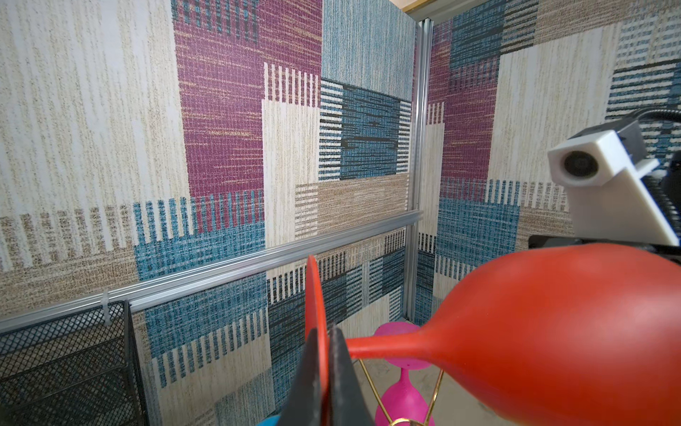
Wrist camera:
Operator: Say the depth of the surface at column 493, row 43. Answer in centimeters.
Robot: 63.7 centimeters.
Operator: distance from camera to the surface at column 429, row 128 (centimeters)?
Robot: 81.0 centimeters.
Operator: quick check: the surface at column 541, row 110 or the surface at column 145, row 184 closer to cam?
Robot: The surface at column 145, row 184.
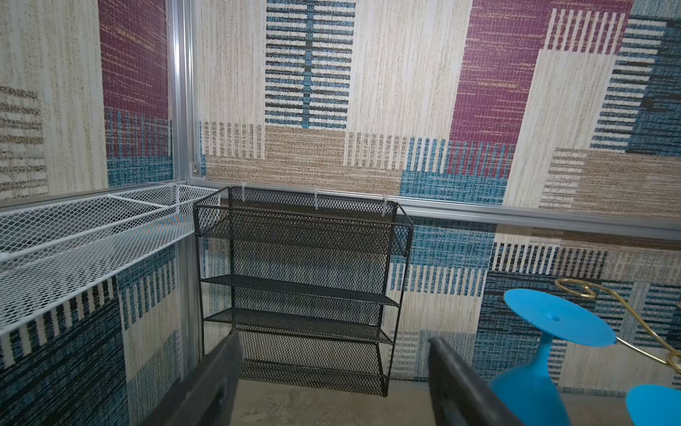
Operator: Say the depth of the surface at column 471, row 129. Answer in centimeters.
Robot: 49.4 centimeters.
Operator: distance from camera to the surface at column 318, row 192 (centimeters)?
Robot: 47.9 centimeters.
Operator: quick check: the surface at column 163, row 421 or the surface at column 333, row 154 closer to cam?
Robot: The surface at column 163, row 421.
